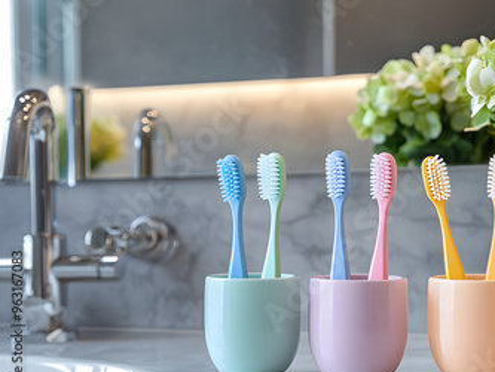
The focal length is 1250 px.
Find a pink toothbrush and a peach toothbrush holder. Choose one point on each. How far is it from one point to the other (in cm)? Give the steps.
Pink toothbrush: at (384, 201), depth ~ 106.5 cm
Peach toothbrush holder: at (477, 326), depth ~ 102.7 cm
Difference across the image ~ 12.8 cm
Depth difference = 106.5 - 102.7 = 3.8 cm
Total distance = sqrt(difference across the image**2 + depth difference**2) = sqrt(12.8**2 + 3.8**2) = 13.4 cm
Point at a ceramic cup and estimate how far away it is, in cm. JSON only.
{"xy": [357, 326], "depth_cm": 103.6}
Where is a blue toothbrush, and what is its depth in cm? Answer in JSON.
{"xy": [338, 204], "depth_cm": 106.6}
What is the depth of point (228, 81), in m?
1.413
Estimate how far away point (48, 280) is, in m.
1.323
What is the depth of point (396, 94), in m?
1.322
